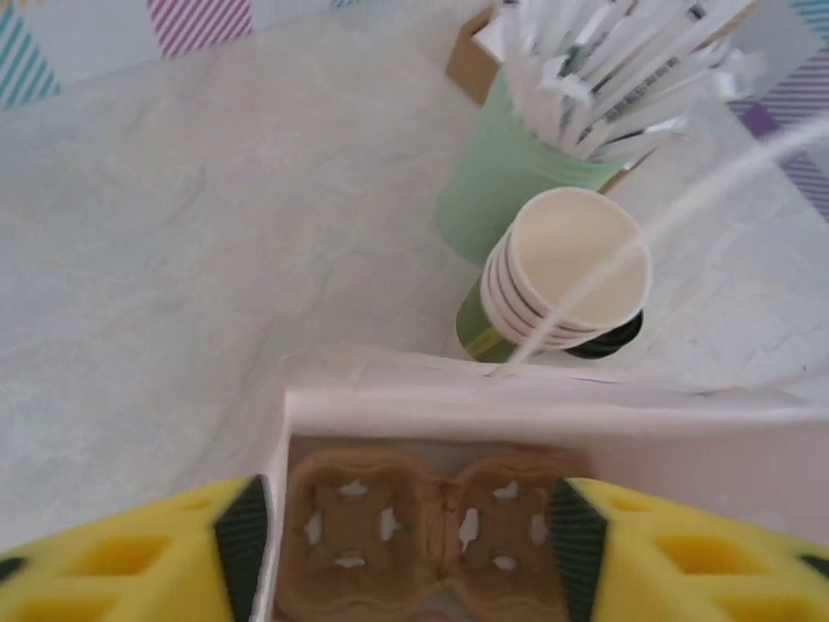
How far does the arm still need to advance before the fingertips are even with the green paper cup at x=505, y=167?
29 centimeters
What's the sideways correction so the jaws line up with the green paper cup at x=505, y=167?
Right 7 centimeters
